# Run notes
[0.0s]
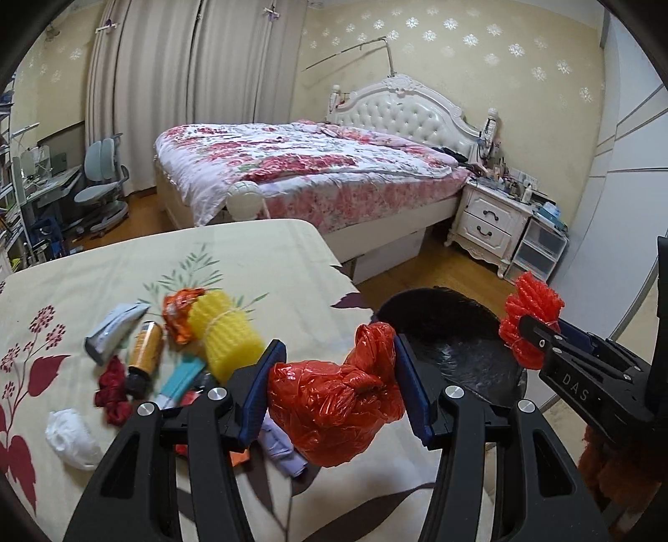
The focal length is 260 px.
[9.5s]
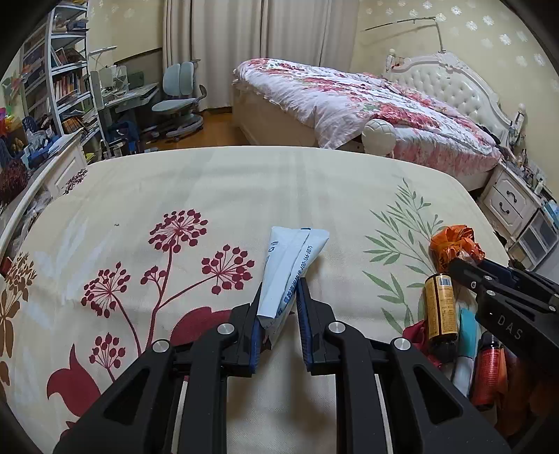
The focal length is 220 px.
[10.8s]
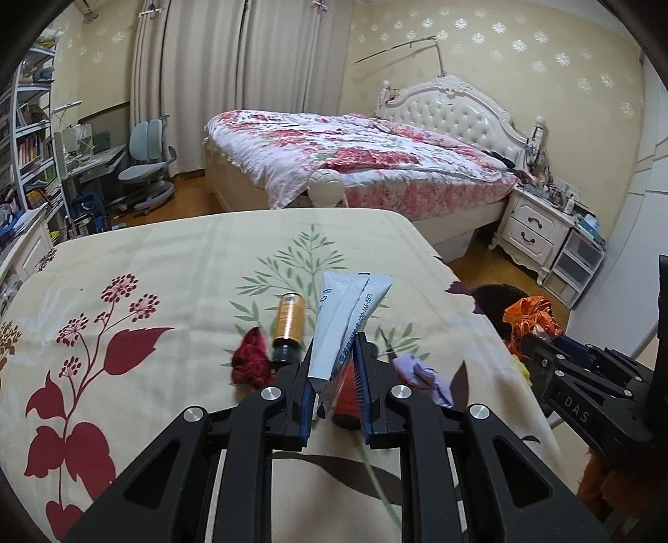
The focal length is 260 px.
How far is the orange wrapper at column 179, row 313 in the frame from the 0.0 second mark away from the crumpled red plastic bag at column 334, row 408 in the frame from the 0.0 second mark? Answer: Around 17.5 centimeters
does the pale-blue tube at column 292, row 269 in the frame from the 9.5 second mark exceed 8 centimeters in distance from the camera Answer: Yes
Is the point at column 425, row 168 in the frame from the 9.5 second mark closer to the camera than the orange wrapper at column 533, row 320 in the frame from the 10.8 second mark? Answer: No
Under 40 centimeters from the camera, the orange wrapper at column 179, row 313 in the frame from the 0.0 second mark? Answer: Yes
